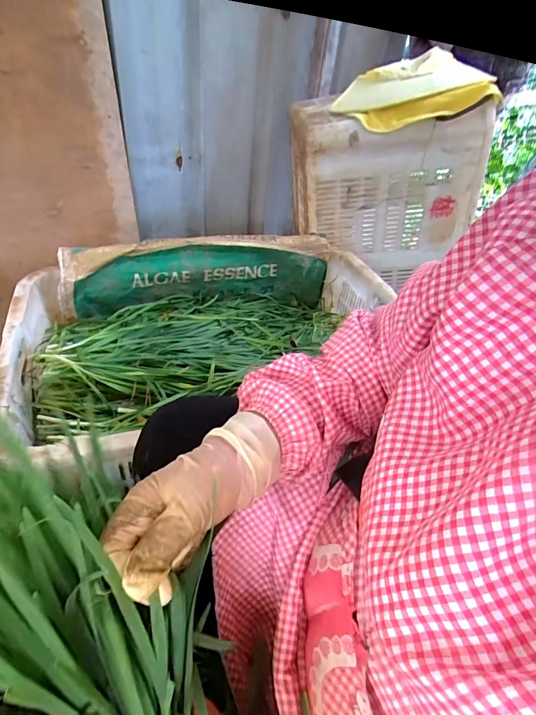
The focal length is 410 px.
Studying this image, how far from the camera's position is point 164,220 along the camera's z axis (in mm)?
1224

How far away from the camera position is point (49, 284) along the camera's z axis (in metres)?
0.748

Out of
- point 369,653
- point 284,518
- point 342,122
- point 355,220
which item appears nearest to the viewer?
point 369,653

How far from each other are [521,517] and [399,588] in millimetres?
60

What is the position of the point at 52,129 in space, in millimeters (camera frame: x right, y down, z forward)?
(-483, -511, 911)

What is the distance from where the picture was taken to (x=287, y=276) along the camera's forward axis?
0.914 meters

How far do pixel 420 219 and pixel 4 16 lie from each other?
912mm

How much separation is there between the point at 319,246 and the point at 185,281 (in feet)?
0.977

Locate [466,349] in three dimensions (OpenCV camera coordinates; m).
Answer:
(0.100, -0.004, 0.205)

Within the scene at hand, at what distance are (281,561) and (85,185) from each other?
3.342 ft

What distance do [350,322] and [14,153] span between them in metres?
0.925

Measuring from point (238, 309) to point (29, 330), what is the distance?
399 millimetres

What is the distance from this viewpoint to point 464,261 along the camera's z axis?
0.238 m

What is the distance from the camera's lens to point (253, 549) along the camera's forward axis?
379 millimetres

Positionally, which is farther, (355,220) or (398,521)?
(355,220)

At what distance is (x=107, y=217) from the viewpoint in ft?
3.623

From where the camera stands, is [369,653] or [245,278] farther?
[245,278]

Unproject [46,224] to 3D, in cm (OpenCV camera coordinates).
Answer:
(-55.8, -33.4, 102.4)

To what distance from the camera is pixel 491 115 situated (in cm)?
73.6

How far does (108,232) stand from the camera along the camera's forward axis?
3.688ft

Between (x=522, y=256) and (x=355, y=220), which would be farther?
(x=355, y=220)

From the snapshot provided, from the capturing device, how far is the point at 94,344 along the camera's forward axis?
616mm

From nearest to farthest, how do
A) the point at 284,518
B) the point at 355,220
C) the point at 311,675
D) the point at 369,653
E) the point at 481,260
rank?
the point at 481,260 < the point at 369,653 < the point at 311,675 < the point at 284,518 < the point at 355,220
